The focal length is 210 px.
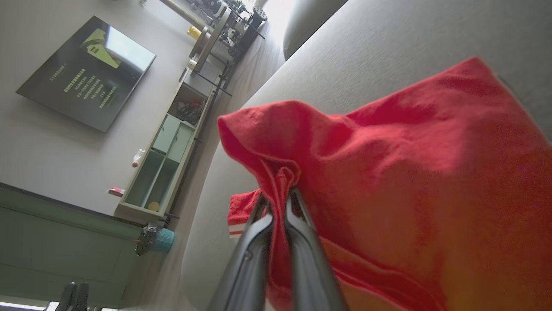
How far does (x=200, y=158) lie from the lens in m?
2.271

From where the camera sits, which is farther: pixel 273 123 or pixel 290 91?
pixel 290 91

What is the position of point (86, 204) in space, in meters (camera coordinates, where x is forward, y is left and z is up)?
(1.906, 1.743, -0.461)

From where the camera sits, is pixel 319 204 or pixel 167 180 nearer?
pixel 319 204

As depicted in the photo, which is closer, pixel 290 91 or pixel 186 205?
pixel 290 91

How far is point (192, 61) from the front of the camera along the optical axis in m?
2.160

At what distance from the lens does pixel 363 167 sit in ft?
0.378

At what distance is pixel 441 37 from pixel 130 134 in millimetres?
2694

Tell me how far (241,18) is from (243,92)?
47.66 inches

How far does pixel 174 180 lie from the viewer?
2112 mm

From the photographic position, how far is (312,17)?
1.776 feet

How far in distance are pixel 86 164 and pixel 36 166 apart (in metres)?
0.361

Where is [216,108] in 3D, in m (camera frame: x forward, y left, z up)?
(2.630, 0.732, 0.566)

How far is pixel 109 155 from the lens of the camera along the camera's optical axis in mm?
2115

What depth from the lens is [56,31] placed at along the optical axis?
210.0 centimetres

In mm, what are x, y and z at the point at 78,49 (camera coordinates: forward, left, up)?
(2147, 2072, 1111)

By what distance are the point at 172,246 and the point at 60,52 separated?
224.3cm

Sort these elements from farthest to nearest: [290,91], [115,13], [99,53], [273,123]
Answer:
[115,13], [99,53], [290,91], [273,123]

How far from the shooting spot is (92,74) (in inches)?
84.89

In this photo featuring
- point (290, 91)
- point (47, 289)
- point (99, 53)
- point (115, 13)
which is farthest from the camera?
point (115, 13)

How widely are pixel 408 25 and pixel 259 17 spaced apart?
266.3 centimetres

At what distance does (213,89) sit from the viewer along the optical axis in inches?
101.84

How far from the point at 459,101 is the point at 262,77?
5.658 feet
